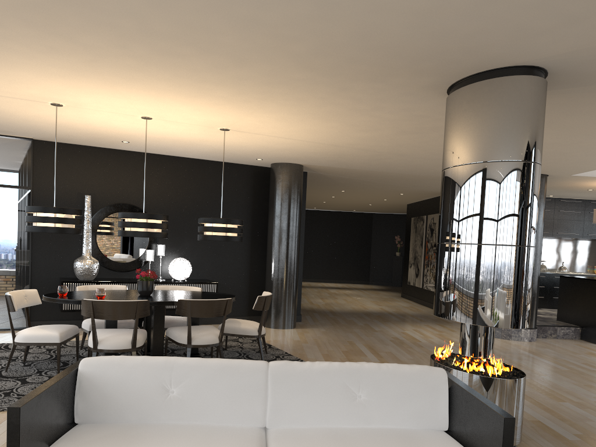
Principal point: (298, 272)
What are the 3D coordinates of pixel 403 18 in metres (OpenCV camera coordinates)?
(0.60, -1.45, 2.93)

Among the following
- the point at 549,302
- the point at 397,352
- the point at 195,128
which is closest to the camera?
the point at 195,128

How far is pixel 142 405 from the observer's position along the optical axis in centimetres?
258

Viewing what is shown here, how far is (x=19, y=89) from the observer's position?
4.79m

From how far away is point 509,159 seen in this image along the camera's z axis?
3614 millimetres

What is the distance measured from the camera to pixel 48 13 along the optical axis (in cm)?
309

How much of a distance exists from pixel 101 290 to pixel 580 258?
37.1 ft

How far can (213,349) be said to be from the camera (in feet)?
21.7

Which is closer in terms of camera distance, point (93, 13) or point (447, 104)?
point (93, 13)

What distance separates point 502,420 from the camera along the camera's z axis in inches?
84.6

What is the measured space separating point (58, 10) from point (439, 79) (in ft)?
8.74

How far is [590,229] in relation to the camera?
1160 centimetres

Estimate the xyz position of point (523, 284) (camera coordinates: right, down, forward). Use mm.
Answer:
(1607, 87, 3660)

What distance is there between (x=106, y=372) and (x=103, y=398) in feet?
0.43

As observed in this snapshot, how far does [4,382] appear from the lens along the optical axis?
4753mm

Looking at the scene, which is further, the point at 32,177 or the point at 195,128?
the point at 32,177

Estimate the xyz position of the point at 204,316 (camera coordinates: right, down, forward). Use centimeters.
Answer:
(-98, 46, 537)

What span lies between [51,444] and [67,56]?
2.89m

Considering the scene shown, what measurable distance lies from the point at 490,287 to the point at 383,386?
4.79 feet

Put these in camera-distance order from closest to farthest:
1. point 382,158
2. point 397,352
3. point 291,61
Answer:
point 291,61, point 397,352, point 382,158

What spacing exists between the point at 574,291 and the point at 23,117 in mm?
8963

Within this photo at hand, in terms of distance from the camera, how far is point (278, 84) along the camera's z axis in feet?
13.9

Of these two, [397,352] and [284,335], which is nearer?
[397,352]
